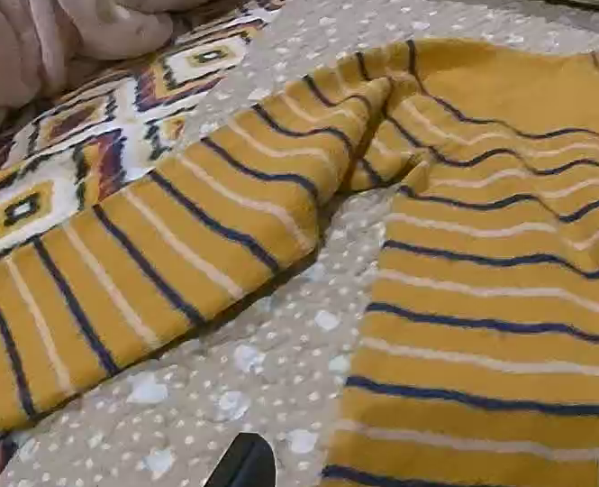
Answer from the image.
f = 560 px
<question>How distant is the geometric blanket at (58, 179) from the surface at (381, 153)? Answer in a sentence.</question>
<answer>I get 8.8 inches.</answer>
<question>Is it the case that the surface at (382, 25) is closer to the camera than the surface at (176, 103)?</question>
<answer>no</answer>
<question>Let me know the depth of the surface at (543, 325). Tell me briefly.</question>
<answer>Depth: 8.6 inches.</answer>
